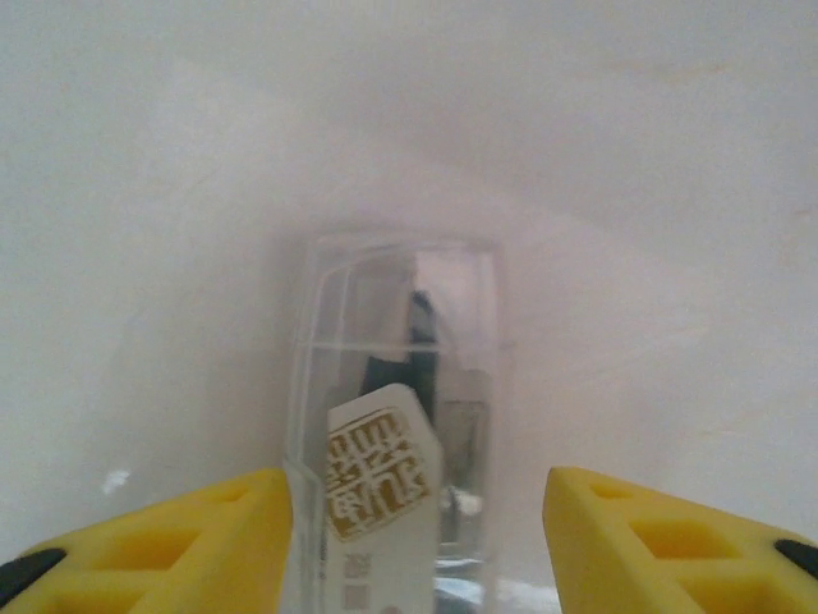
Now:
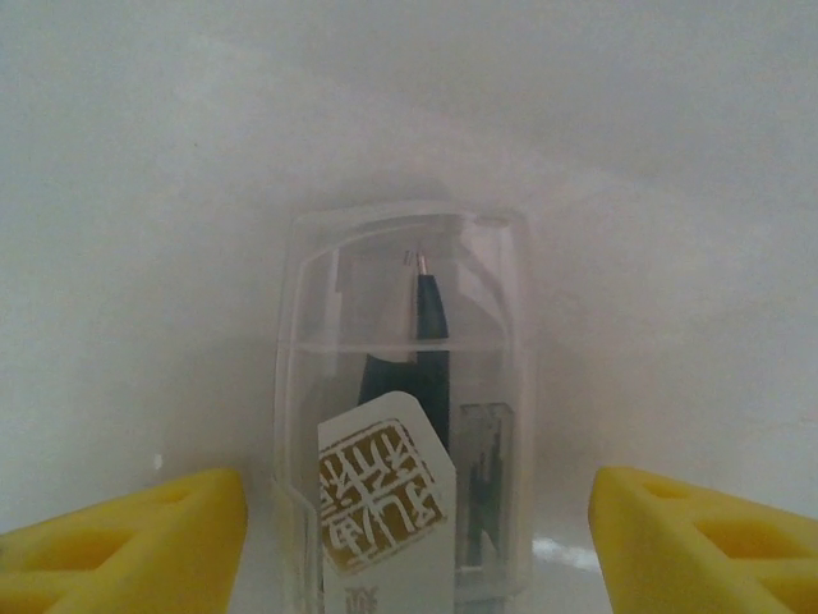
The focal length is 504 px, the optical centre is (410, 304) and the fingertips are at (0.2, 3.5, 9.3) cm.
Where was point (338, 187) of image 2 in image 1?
[351, 214]
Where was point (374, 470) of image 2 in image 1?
[374, 450]
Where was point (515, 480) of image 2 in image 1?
[487, 469]
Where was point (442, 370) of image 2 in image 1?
[431, 369]
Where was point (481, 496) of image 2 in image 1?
[459, 481]
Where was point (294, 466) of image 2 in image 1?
[306, 446]
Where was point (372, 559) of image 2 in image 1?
[369, 528]
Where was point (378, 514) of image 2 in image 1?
[376, 488]
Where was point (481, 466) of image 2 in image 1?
[459, 455]
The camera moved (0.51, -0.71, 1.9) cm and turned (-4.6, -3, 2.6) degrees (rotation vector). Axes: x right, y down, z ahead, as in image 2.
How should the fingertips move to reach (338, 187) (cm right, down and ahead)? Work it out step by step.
Same point in image 1: (351, 214)
Lens distortion: small
Without the rotation = (351, 214) rotated by (4.6, 3, -2.6) degrees = (372, 174)
Disparity in x = 372 - 338 = 34 px
Pixels from centre = 372 - 410 = -38 px
Depth = (focal length * move right - pixels from centre * move ahead) / disparity = (504 * 0.51 - (-38) * 1.9) / 34 = (257.04 - (-72.2)) / 34 = 329.24 / 34 = 9.7 cm
Right of the camera = (x - centre x) * depth / focal length = (338 - 410) * 9.7 / 504 = -1.4 cm
Down from the camera = (y - centre y) * depth / focal length = (187 - 304) * 9.7 / 504 = -2.3 cm
From the fingertips = (right, down, depth) - fingertips = (-1.4, -2.3, 9.7) - (0.2, 3.5, 9.3) = (-1.6, -5.8, 0.4) cm
If I closed now, would that point be between the fingertips? no
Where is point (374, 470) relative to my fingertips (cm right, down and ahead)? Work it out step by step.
Same point in image 1: (374, 450)
Lens distortion: small
Without the rotation = (374, 450) rotated by (4.6, 3, -2.6) degrees = (407, 408)
Disparity in y = 408 - 470 = -62 px
Pixels from centre = 408 - 304 = 104 px
Depth = (focal length * move down - pixels from centre * move ahead) / disparity = (504 * (-0.71) - 104 * 1.9) / (-62) = (-357.84 - 197.6) / (-62) = -555.44 / (-62) = 9.0 cm
Right of the camera = (x - centre x) * depth / focal length = (374 - 410) * 9.0 / 504 = -0.6 cm
Down from the camera = (y - centre y) * depth / focal length = (470 - 304) * 9.0 / 504 = 3.0 cm
From the fingertips = (right, down, depth) - fingertips = (-0.6, 3.0, 9.0) - (0.2, 3.5, 9.3) = (-0.8, -0.5, -0.3) cm
If I closed now, would that point be between the fingertips? yes
